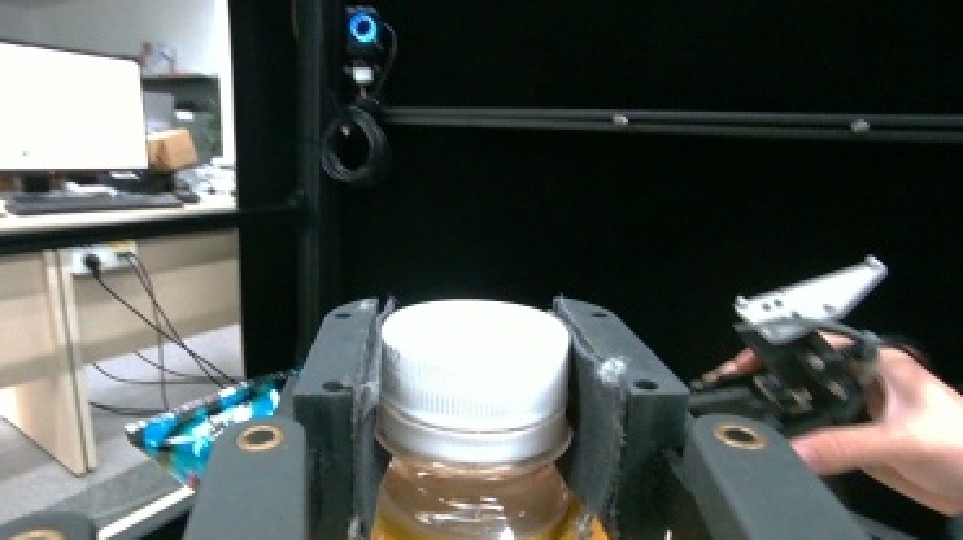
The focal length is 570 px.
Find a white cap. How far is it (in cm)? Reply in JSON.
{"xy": [473, 354], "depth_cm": 7.8}
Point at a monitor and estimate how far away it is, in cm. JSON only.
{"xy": [19, 107], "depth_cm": 157.2}
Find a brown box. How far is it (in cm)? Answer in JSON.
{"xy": [172, 154], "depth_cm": 193.8}
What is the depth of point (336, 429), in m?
0.08
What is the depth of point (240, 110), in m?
1.32
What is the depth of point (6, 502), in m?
1.48
